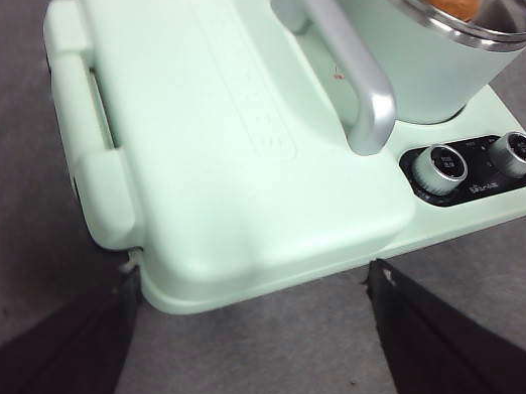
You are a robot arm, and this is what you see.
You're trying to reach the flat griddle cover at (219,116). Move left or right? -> Left
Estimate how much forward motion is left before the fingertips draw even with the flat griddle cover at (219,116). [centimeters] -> 16.2 centimeters
